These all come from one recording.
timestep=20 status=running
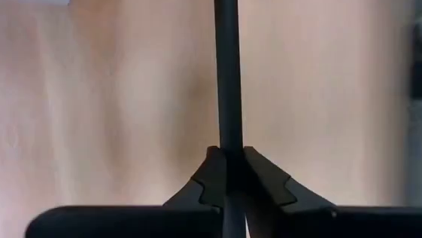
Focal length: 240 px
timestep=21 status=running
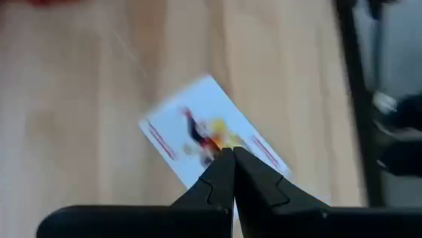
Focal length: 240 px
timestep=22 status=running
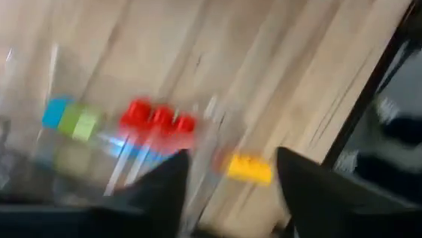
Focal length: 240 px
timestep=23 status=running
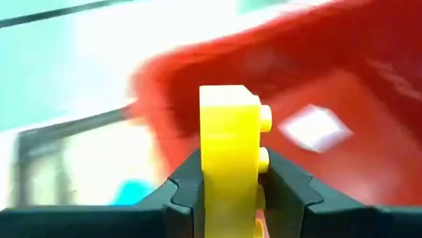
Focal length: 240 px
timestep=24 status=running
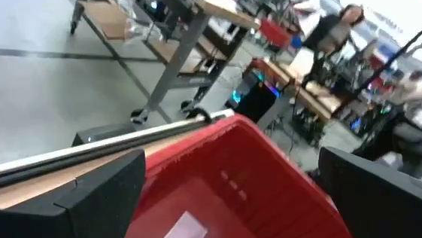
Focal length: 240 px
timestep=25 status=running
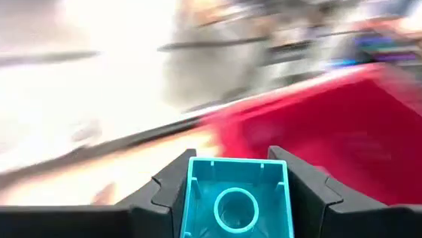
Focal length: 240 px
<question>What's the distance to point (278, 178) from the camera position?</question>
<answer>Around 87 mm</answer>
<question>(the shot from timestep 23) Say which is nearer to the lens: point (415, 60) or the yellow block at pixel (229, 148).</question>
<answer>The yellow block at pixel (229, 148)</answer>
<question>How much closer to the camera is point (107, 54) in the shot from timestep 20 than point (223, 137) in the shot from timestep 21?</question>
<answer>40 mm</answer>
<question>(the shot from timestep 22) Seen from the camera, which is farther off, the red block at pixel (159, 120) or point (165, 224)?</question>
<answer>The red block at pixel (159, 120)</answer>
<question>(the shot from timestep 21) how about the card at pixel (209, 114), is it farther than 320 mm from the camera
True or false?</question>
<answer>False</answer>
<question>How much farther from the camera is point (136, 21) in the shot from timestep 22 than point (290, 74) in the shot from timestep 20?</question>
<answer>173 mm</answer>
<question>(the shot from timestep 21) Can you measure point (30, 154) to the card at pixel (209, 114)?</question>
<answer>Around 113 mm</answer>
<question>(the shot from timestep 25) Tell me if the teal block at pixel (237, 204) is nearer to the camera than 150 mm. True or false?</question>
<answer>True</answer>
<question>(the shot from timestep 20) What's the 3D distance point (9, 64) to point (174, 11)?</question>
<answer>Around 90 mm</answer>
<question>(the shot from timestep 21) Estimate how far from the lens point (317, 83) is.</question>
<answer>Around 190 mm</answer>
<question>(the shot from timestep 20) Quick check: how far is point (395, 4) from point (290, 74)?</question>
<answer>Around 75 mm</answer>
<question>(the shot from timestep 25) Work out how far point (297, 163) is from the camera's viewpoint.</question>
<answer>Around 86 mm</answer>
